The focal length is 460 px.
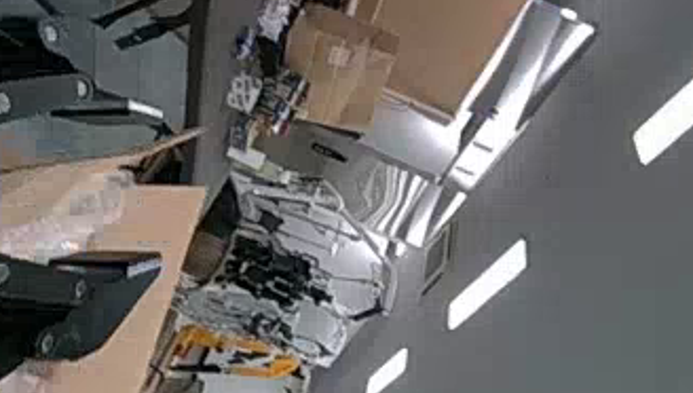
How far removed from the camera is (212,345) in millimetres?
6201

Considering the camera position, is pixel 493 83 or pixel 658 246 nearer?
pixel 658 246

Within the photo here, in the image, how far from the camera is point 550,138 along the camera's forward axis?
3922 millimetres

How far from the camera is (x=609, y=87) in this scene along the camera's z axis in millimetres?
3339

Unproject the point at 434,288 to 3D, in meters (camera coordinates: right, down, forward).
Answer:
(1.016, 1.066, 5.313)

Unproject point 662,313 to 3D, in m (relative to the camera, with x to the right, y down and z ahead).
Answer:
(1.472, 0.547, 2.112)

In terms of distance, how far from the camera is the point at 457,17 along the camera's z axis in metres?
2.937

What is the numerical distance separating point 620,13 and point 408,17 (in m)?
1.865

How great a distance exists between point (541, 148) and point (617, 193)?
130.1 centimetres

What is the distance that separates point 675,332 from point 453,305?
2651mm

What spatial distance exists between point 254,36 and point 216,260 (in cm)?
123.1

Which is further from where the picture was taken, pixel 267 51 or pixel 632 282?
pixel 632 282

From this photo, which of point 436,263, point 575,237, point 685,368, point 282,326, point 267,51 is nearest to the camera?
point 267,51

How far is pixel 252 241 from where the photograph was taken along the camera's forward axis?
9.605 ft

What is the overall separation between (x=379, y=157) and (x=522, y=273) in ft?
5.847

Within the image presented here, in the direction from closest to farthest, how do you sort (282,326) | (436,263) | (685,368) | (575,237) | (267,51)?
(267,51) → (685,368) → (575,237) → (282,326) → (436,263)

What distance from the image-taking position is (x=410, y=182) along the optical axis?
5.048 metres

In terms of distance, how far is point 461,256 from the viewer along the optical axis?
4873mm

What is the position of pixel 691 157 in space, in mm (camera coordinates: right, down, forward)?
(1769, -201, 2305)

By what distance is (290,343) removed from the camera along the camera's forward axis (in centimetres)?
398.7

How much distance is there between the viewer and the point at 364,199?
5.176 meters

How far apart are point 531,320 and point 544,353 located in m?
0.319
